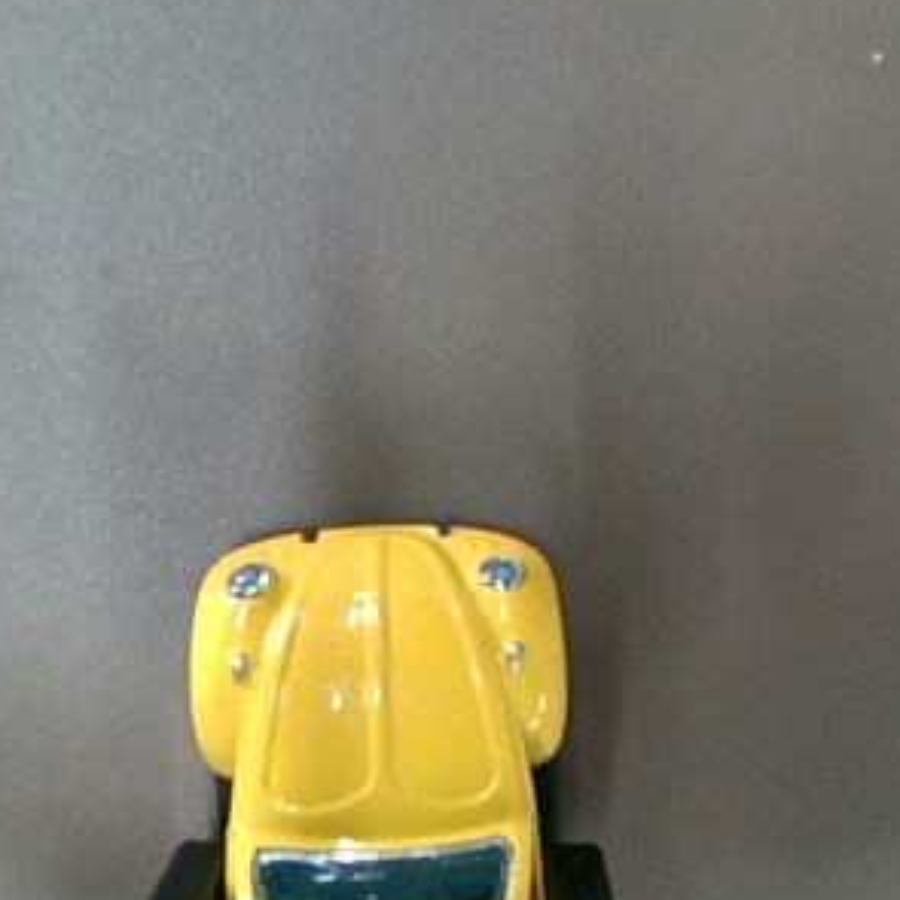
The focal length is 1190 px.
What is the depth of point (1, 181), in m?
0.15
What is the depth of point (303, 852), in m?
0.13
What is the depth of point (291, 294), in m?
0.16
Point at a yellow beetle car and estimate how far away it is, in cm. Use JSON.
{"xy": [379, 666], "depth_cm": 13.9}
